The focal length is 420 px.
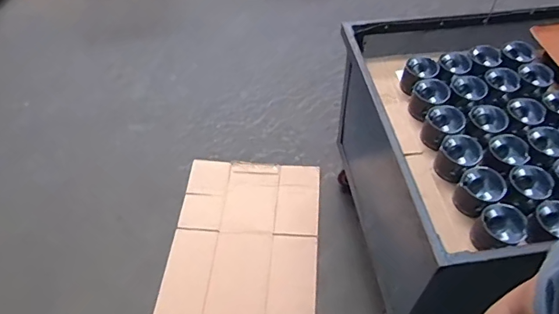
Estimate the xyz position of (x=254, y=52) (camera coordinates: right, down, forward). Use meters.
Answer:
(-0.122, -0.517, 2.082)

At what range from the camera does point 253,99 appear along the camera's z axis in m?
2.007

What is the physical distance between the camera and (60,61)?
7.654 ft

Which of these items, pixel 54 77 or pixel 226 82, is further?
pixel 54 77

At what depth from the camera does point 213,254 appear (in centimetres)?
144.7

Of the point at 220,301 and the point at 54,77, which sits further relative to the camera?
the point at 54,77

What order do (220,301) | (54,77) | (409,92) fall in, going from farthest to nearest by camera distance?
1. (54,77)
2. (220,301)
3. (409,92)

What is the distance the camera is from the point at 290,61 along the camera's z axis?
6.880 feet

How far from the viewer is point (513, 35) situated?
1198mm

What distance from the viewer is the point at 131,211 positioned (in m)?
1.587

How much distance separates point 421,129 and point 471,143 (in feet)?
0.446

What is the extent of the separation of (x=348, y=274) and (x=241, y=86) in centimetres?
104.2

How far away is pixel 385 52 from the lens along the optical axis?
120.4 centimetres

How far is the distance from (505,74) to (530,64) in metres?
0.083

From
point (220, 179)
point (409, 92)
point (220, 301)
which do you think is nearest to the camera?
point (409, 92)

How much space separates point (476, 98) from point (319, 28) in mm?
1393

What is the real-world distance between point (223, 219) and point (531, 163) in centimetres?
99.1

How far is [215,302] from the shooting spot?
4.420 feet

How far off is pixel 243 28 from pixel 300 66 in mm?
346

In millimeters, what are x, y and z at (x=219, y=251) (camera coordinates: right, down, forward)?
(-206, 327, 1457)

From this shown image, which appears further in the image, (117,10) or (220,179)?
(117,10)

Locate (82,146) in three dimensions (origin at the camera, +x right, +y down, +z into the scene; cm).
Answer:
(-86.4, -4.7, 185.2)

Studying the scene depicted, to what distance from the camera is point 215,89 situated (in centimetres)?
203.0
